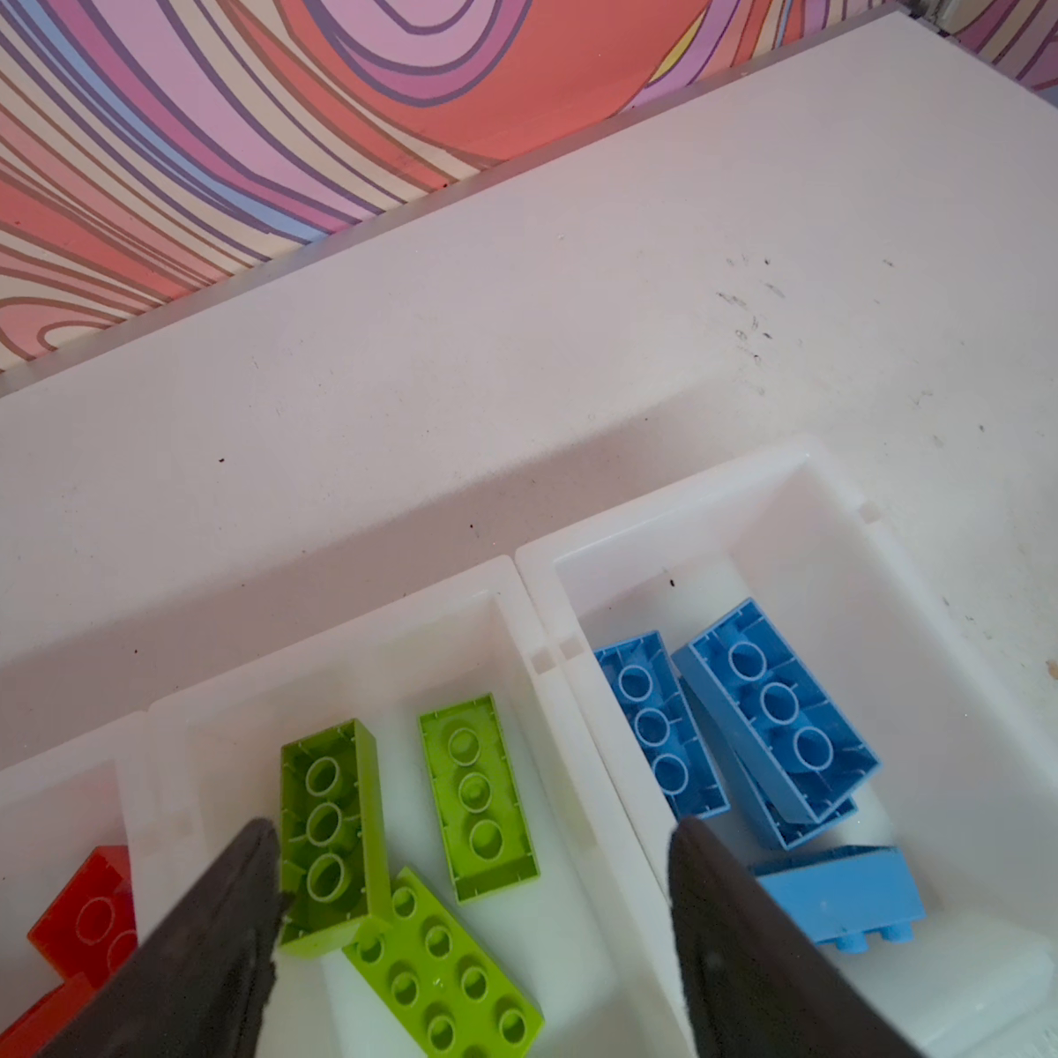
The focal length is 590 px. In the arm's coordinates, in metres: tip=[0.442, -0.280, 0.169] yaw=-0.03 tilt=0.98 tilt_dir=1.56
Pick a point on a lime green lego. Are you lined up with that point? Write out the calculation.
Lime green lego: pixel (481, 821)
Where the gripper would land if it went straight down: (474, 871)
Gap right in the picture: about 0.003 m
Gap up in the picture: about 0.015 m
Picture right, in the arm's axes = (cos(yaw), sin(yaw)) = (cos(-0.03), sin(-0.03)) = (1.000, -0.030)
Picture up, in the arm's axes = (-sin(yaw), cos(yaw)) = (0.030, 1.000)
Move = gap right * picture right + gap up * picture up = 0.003 * (1.000, -0.030) + 0.015 * (0.030, 1.000) = (0.003, 0.015) m
New position = tip + move = (0.442, -0.280) + (0.003, 0.015) = (0.445, -0.265) m
Distance to move = sqrt(0.003^2 + 0.015^2) = 0.015 m
Lined up (within 0.02 m)? 0.015 < 0.02, so yes
